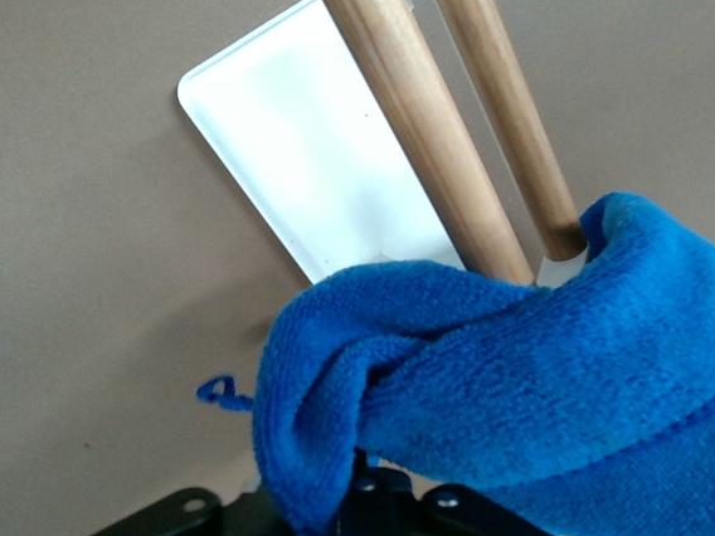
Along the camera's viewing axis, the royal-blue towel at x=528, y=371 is 0.105 m out.
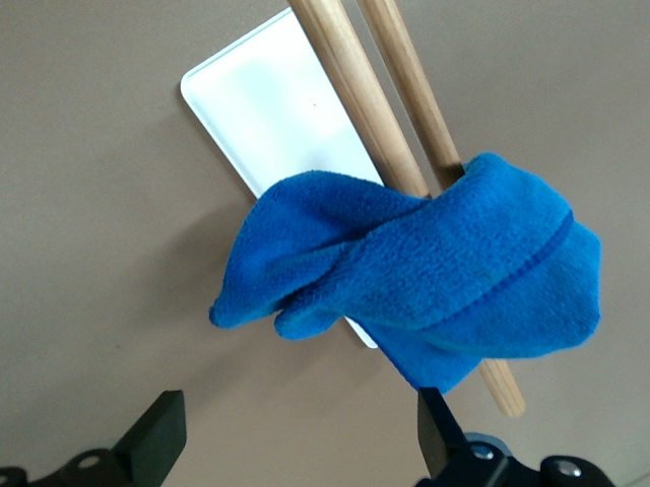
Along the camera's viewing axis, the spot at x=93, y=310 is 0.235 m out.
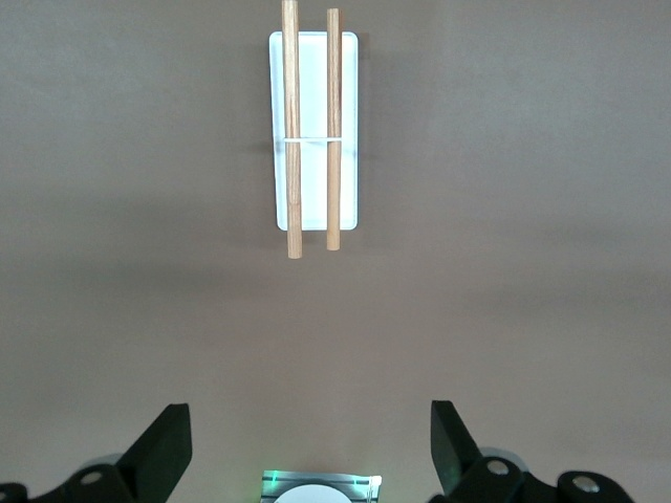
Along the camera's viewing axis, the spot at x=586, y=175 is 0.538 m out.
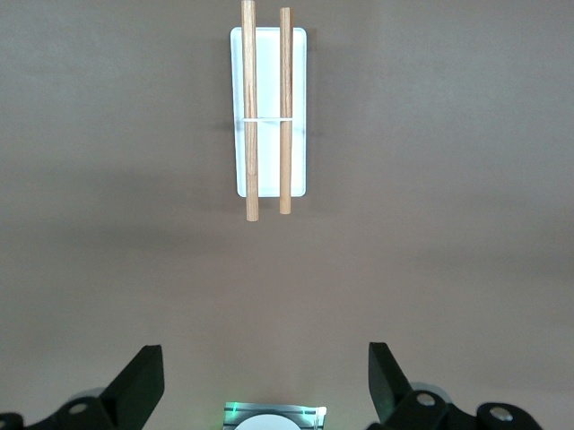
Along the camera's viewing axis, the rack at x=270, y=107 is 0.507 m out.
